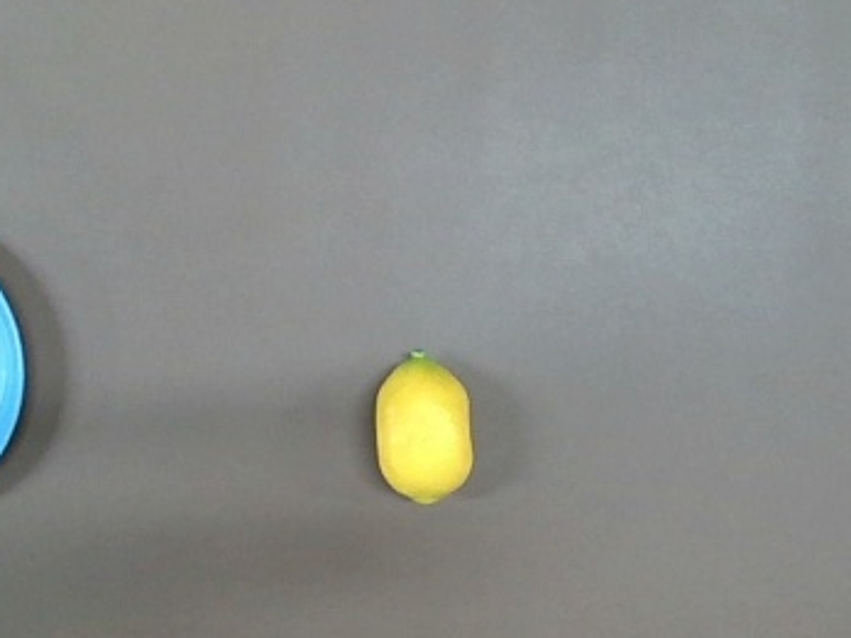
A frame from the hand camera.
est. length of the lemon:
88 millimeters
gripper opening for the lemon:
57 millimeters
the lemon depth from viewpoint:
542 millimeters
